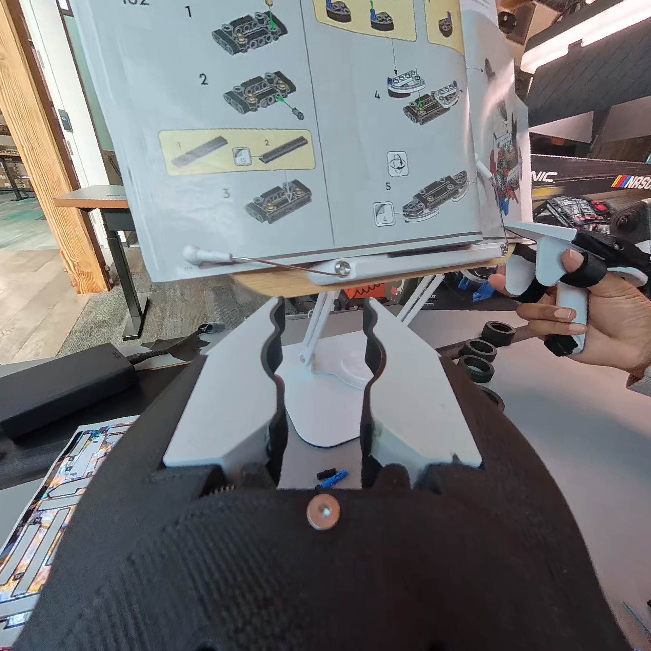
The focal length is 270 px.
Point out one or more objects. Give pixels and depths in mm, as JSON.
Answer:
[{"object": "white stand", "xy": [327, 405], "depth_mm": 292}, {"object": "instruction booklet", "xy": [317, 141], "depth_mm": 174}, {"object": "sticker sheet", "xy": [53, 493], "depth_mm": 202}, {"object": "blue pin", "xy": [333, 475], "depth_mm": 226}, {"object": "black power brick", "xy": [63, 383], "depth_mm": 261}]

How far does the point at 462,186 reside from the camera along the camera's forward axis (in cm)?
22.3

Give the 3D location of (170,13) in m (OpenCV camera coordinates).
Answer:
(-0.083, -0.167, 0.146)

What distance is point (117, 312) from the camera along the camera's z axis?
178.8 centimetres

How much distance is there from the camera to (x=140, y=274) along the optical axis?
2.38 metres

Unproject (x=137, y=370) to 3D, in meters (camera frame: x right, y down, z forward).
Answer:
(-0.225, 0.053, 0.326)

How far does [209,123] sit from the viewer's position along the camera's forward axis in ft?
0.52

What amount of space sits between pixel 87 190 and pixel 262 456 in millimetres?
1951

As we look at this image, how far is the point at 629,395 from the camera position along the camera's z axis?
0.34 meters

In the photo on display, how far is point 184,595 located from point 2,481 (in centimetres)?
29.0

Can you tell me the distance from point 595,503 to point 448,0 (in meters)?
0.41

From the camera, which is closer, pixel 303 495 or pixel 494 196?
pixel 303 495

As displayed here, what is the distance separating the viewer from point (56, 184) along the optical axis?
164.4cm

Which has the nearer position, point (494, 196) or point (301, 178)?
point (301, 178)

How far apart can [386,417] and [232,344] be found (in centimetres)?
5.8

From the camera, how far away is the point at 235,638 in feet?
0.12

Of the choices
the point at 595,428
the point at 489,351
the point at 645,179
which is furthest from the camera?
the point at 645,179

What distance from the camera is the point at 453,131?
0.710 ft
